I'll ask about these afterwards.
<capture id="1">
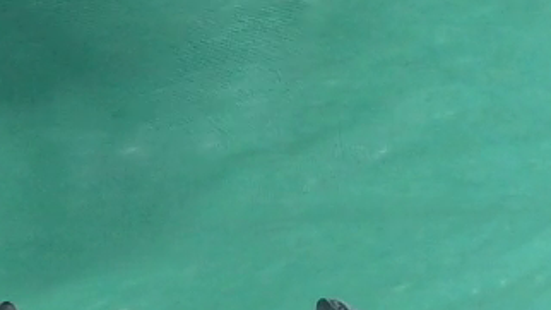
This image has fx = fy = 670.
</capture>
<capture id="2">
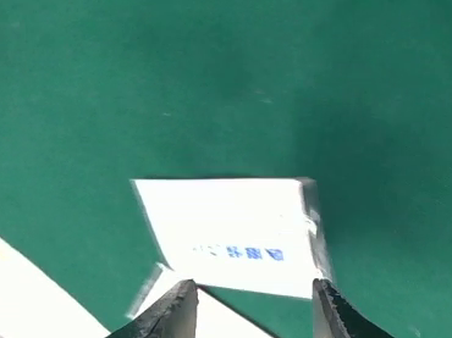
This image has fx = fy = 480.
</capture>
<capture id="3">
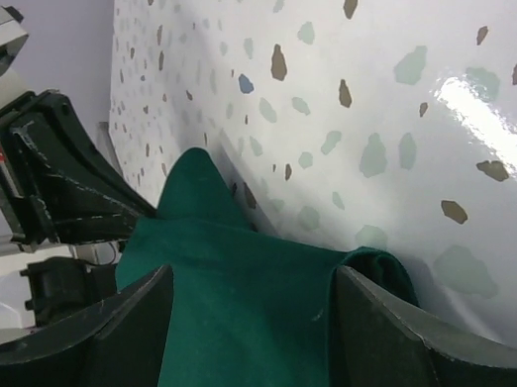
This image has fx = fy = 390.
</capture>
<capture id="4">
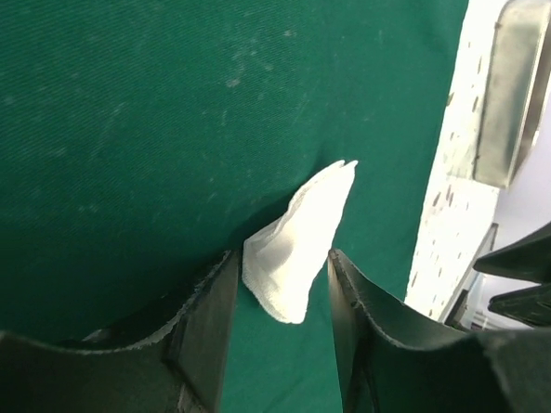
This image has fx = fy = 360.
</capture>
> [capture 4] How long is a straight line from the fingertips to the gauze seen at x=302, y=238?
about 1.7 centimeters
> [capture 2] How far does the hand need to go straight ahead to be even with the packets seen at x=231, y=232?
about 2.9 centimeters
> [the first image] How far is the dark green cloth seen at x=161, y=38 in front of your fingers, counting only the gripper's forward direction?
about 6.2 centimeters
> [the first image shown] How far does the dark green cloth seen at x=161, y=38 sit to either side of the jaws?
left by 0.2 centimeters
